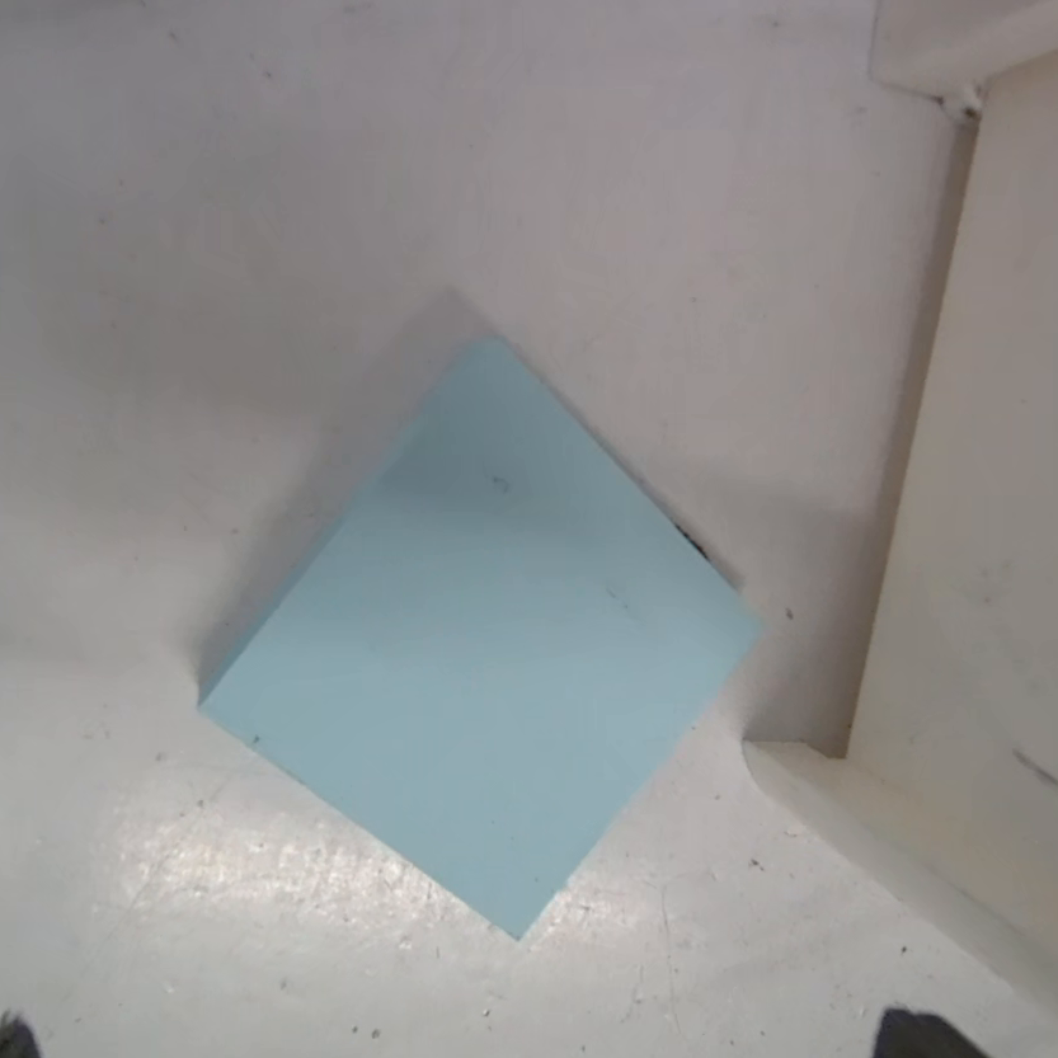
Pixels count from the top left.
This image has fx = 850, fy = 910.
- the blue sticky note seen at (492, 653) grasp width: 75 millimeters
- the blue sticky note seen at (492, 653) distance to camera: 153 millimeters
